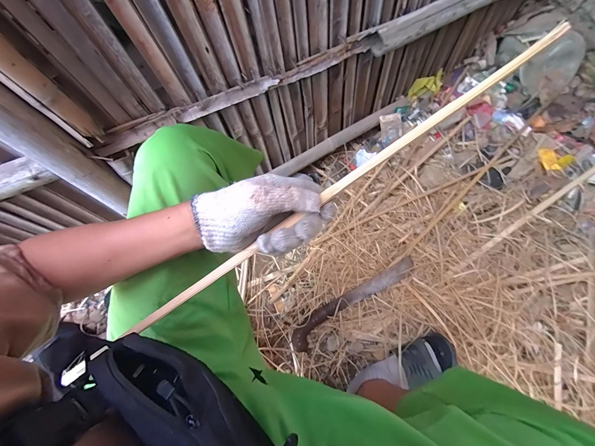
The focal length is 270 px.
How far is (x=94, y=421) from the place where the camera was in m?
0.212

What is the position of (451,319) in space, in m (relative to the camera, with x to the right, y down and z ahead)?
(0.394, 0.247, 0.683)

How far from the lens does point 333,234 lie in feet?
2.677

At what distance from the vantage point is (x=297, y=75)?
63.4 cm

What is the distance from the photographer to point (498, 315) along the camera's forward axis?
2.229 feet

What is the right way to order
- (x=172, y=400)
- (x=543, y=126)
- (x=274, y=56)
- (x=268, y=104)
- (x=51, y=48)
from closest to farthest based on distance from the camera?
(x=172, y=400)
(x=51, y=48)
(x=274, y=56)
(x=268, y=104)
(x=543, y=126)

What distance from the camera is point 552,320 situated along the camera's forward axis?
0.693m

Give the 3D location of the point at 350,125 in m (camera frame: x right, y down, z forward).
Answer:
(0.184, -0.335, 0.924)

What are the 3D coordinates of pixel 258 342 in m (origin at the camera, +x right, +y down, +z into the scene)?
(-0.109, 0.337, 0.753)

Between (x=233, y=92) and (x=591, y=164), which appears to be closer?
(x=233, y=92)

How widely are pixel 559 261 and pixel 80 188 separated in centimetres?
119.9

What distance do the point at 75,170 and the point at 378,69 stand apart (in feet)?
2.613

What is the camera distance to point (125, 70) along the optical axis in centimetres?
48.1

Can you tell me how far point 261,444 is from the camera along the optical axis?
0.793 feet

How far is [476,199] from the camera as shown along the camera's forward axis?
2.656 ft

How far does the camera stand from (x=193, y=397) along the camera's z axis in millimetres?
241

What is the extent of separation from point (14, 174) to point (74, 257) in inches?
13.51

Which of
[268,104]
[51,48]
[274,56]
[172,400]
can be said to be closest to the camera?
[172,400]

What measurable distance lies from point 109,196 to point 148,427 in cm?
53.1

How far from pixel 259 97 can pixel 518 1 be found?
0.965 meters

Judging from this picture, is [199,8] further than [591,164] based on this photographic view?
No

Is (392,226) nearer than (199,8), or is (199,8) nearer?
(199,8)

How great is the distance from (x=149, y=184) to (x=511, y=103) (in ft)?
3.887
